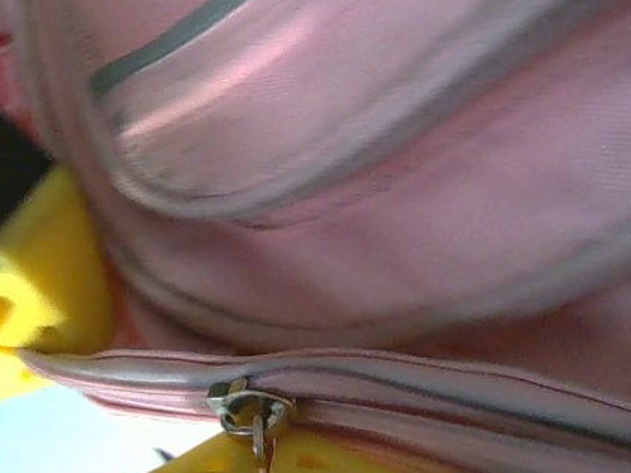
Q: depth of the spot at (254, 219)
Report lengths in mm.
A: From the lens, the spot at (254, 219) is about 128 mm away.
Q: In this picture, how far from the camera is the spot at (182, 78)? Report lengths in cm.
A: The camera sees the spot at (182, 78) at a depth of 13.5 cm.
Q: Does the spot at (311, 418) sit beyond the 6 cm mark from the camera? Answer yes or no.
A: Yes.
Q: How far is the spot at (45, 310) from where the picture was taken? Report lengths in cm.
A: In this image, the depth of the spot at (45, 310) is roughly 11.3 cm.
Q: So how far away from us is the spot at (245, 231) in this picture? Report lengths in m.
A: Looking through the camera, the spot at (245, 231) is about 0.129 m away.
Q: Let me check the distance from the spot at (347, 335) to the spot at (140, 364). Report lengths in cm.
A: The actual distance between the spot at (347, 335) and the spot at (140, 364) is close to 4.0 cm.
